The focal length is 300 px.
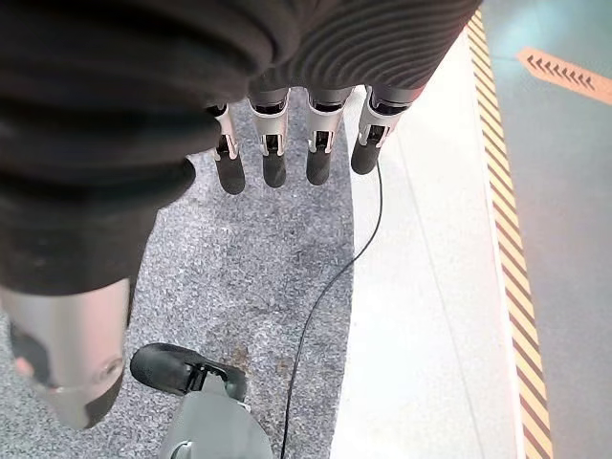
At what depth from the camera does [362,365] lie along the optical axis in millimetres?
624

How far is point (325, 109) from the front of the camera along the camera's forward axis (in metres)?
0.150

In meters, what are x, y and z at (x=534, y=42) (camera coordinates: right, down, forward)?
(0.951, -0.792, 1.191)

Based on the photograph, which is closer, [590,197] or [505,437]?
[505,437]

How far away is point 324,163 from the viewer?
201mm

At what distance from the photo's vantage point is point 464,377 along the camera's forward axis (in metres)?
0.673

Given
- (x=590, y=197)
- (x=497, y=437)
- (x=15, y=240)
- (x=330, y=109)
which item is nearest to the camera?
(x=15, y=240)

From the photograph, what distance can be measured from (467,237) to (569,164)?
1.797ft

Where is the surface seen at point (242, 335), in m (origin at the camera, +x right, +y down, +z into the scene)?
(-0.093, 0.172, 0.574)

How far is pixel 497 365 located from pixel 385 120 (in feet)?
2.545

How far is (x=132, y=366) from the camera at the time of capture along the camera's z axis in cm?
50.6

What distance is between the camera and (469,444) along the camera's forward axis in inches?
25.02

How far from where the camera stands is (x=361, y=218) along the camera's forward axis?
73.4cm

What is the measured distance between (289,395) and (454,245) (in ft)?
1.806

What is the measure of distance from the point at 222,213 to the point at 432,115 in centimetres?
71.6

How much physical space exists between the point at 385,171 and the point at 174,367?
66.2cm

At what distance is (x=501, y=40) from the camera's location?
1.146 metres

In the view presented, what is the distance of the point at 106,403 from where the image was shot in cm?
6.5

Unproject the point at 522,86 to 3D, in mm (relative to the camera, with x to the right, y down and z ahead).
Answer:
(816, -558, 1080)

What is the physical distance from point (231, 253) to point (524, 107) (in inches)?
44.11

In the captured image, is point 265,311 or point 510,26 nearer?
point 265,311

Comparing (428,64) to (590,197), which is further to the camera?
(590,197)

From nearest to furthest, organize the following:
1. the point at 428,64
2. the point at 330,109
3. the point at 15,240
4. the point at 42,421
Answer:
the point at 15,240 → the point at 428,64 → the point at 330,109 → the point at 42,421
